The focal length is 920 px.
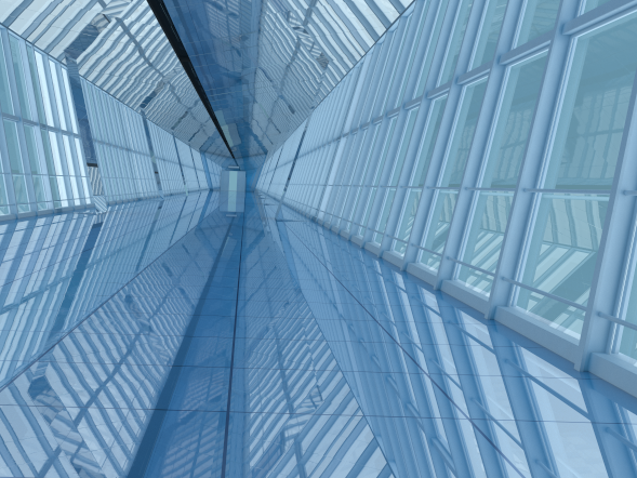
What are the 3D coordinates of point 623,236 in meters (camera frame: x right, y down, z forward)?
(1.74, -0.03, 5.65)

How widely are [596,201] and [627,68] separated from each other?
566 centimetres

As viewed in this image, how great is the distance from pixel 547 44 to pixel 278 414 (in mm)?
4987

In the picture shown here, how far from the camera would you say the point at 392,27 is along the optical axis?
20903 mm

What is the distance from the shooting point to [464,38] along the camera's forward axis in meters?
11.5

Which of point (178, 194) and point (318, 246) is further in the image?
point (178, 194)

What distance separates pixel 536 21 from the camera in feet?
88.5

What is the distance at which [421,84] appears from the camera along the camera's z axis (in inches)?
982

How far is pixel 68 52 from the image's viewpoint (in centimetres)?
2548

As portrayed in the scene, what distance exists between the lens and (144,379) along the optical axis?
193 inches

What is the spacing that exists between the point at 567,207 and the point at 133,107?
24.7m

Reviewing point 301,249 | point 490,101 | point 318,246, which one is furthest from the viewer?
point 318,246

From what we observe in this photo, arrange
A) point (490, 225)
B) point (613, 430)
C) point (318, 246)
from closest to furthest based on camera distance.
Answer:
point (613, 430), point (318, 246), point (490, 225)

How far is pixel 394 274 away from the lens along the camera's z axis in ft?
36.5

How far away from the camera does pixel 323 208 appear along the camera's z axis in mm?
25581

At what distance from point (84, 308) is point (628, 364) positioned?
382 cm

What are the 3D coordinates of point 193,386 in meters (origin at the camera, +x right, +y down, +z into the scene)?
(-0.59, 0.64, 4.79)

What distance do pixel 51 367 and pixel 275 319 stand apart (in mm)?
2281

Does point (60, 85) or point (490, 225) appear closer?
point (490, 225)

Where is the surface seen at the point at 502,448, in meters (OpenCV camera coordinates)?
(0.68, 0.72, 3.97)

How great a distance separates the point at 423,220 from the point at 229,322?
16.9 feet

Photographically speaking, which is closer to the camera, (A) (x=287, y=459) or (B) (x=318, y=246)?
(A) (x=287, y=459)

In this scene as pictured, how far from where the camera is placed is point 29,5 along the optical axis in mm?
17592
